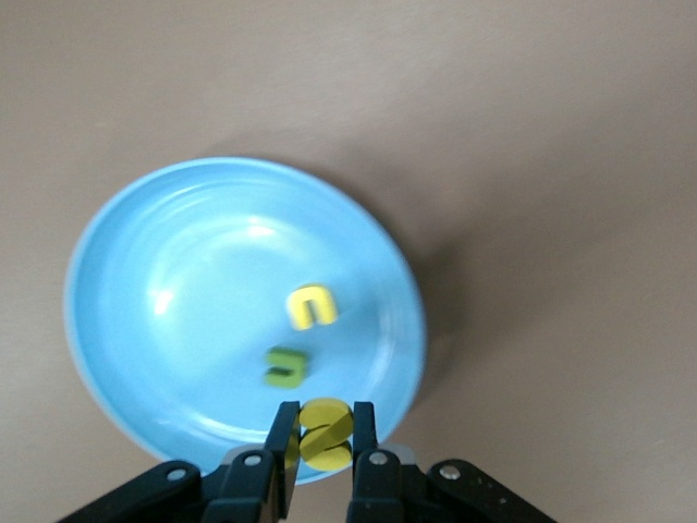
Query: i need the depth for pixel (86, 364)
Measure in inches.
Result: around 9.5 inches
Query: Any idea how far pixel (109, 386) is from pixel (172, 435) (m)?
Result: around 0.048 metres
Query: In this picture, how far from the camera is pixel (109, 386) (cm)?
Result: around 24.9 centimetres
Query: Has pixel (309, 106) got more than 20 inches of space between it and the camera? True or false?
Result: false
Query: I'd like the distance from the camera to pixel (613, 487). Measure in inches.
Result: around 10.6 inches
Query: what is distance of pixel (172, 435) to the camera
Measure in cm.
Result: around 26.1 centimetres
